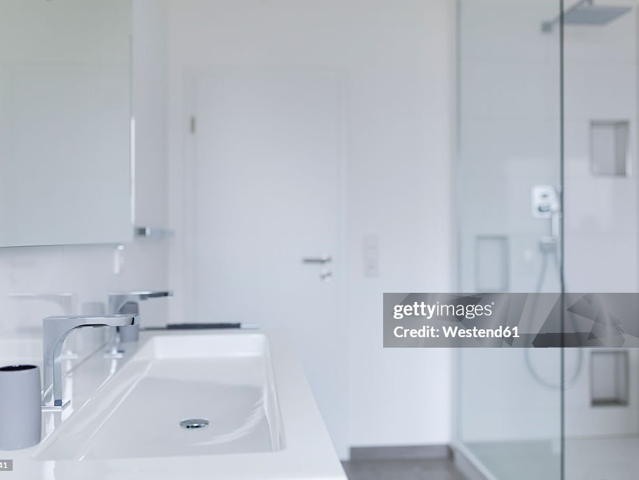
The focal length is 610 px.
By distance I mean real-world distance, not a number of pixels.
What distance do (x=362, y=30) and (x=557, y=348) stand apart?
1.88 meters

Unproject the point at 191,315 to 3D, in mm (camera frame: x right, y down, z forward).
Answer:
(-653, 386, 3126)

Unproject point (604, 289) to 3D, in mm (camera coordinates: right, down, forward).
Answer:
(909, 158, 1964)

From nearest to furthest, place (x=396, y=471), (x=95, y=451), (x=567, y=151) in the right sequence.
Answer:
(x=95, y=451)
(x=567, y=151)
(x=396, y=471)

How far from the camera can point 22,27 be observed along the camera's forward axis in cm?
126

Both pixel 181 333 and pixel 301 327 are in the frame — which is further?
pixel 301 327

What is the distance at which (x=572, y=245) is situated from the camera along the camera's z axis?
253 cm

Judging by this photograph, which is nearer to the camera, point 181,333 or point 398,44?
point 181,333

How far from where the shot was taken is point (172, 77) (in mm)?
3098

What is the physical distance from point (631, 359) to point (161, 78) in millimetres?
2282

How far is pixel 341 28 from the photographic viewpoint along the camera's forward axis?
316 cm

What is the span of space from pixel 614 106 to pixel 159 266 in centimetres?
201

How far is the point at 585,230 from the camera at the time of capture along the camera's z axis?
2528 millimetres

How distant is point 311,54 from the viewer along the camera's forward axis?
3138 mm

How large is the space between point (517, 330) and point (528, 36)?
3.79ft

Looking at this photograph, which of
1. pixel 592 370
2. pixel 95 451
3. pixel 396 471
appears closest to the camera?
pixel 95 451

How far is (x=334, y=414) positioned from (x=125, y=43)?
203 centimetres

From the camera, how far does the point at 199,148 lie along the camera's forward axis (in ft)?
10.3

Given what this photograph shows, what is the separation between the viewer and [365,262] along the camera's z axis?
3.17 metres

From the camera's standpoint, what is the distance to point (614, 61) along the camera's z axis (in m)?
2.01

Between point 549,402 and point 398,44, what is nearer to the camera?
point 549,402

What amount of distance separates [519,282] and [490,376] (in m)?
0.50

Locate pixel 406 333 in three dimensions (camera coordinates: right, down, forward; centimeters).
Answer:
(47, 51, 331)
